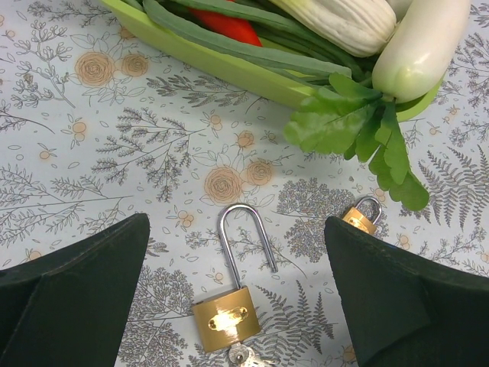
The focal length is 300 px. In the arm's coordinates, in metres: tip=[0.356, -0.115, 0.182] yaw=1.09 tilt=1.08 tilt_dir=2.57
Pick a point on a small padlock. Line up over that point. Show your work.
Small padlock: pixel (354, 217)
Where the gripper would land: (209, 233)
Error right in the image ≈ 0.152 m
Error up in the image ≈ 0.017 m
Image right, in the arm's axes = (cos(yaw), sin(yaw)) = (cos(1.09), sin(1.09)) = (0.462, 0.887)
Image up, in the arm's axes = (-sin(yaw), cos(yaw)) = (-0.887, 0.462)
Move = error right × image right + error up × image up = 0.152 × (0.462, 0.887) + 0.017 × (-0.887, 0.462) = (0.055, 0.143) m
New position = tip + move = (0.356, -0.115) + (0.055, 0.143) = (0.411, 0.028) m
Length of the move = √(0.055² + 0.143²) = 0.153 m
Lined up before the move (within 0.02 m)? 0.153 ≥ 0.02, so no
